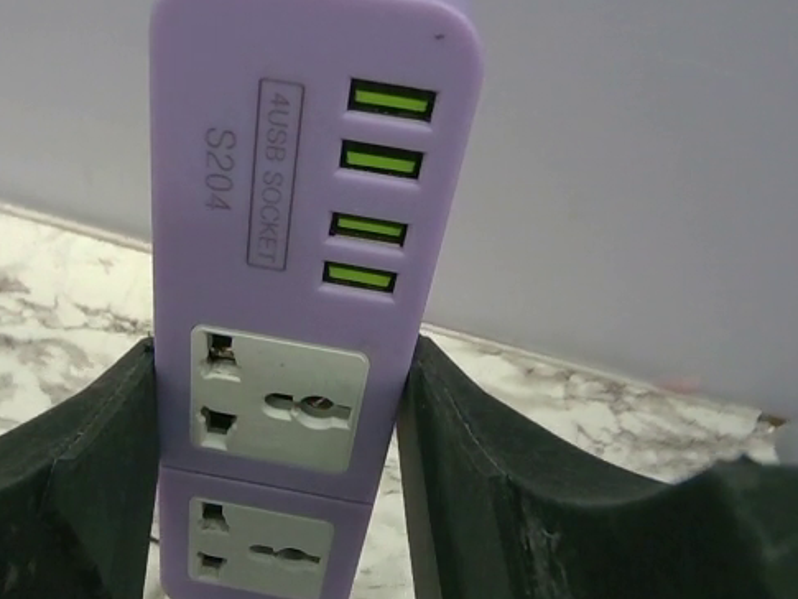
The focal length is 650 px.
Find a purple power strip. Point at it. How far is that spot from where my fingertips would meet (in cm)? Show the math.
Where the fingertips would meet: at (294, 352), depth ≈ 14.9 cm
Purple power strip: at (316, 74), depth ≈ 9.5 cm
Forward = object depth - fingertip depth = 9.5 - 14.9 = -5.4 cm
Right of the fingertips ≈ 0.5 cm
Down from the fingertips ≈ -4.8 cm
Straight-line distance = √(forward² + right² + down²) = √((-5.4)² + 0.5² + (-4.8)²) = 7.2 cm
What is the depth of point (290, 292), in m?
0.115
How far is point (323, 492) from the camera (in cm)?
14.1
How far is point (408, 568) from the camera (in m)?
0.459
